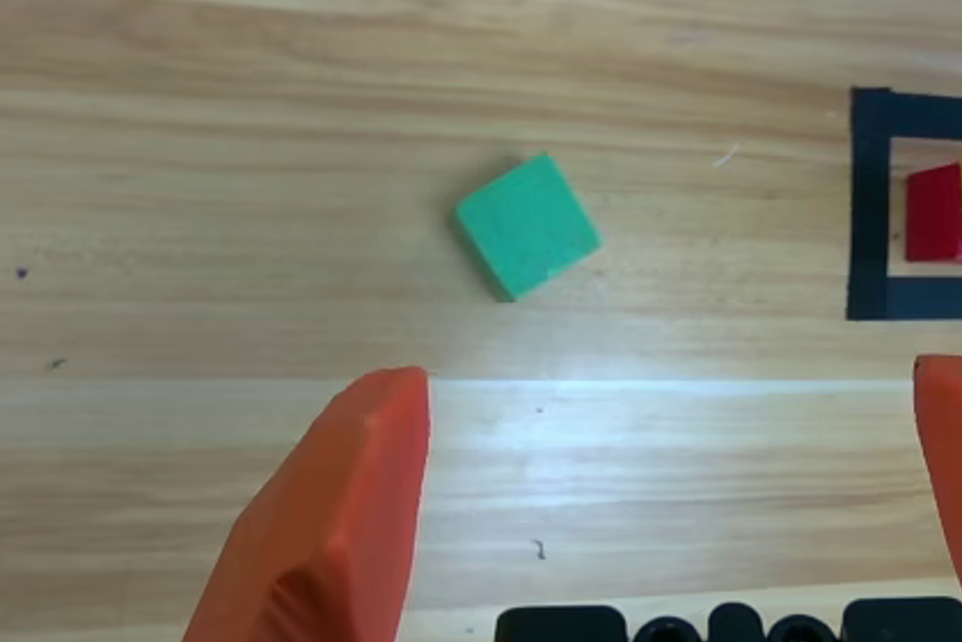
Query: Which way should I push the green cube at [525, 225] to get it closer to the tape square: left or right, from the camera's view?
Result: right
Query: Which side of the frame, left or right, would you cut away to lose the green cube at [525, 225] while keeping the tape square?
Result: left
